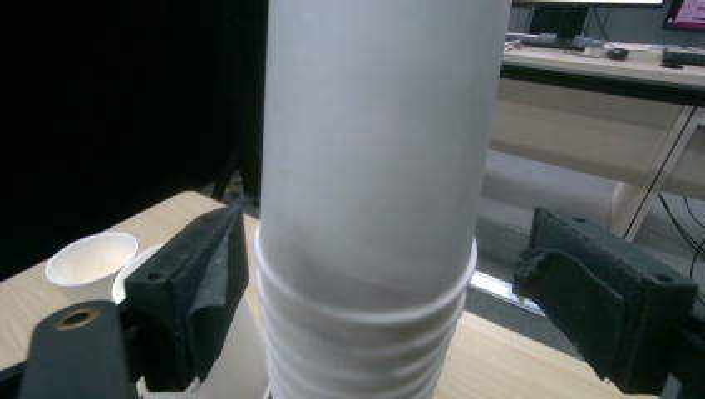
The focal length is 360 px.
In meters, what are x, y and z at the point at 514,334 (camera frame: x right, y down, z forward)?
(0.200, 0.167, 0.443)

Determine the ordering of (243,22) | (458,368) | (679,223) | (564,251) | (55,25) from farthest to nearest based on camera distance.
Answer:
(679,223) → (243,22) → (55,25) → (458,368) → (564,251)

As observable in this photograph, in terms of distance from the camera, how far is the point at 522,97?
4.858 feet

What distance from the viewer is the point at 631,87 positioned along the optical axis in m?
1.242

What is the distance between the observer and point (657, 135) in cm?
127.2

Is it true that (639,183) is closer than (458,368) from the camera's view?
No

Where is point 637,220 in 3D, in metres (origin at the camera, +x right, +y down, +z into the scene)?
(1.165, 0.085, 1.462)

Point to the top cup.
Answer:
[374,132]

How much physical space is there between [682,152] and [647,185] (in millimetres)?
162

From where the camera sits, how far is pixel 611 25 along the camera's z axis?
168.1 cm

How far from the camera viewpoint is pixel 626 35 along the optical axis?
1678mm

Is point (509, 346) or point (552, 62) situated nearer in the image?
point (509, 346)

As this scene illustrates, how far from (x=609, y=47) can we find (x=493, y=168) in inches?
33.33

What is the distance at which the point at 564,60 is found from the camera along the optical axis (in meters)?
1.338

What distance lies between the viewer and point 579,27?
1.579m

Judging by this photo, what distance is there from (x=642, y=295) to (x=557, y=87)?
5.194ft

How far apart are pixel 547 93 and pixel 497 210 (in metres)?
0.595

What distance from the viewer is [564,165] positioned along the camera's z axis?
151.4cm
